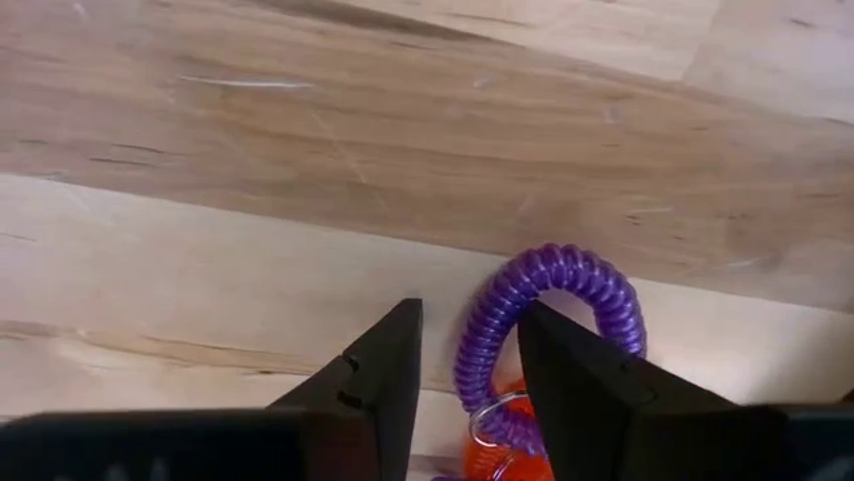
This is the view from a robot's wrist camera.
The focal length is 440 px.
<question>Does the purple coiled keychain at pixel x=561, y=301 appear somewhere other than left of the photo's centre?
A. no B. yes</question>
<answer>B. yes</answer>
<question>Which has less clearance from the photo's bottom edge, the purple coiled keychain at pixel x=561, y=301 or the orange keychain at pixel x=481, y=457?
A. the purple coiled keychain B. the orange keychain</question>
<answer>B. the orange keychain</answer>
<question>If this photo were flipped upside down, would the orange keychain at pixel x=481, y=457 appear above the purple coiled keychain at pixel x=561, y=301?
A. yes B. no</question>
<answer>A. yes</answer>
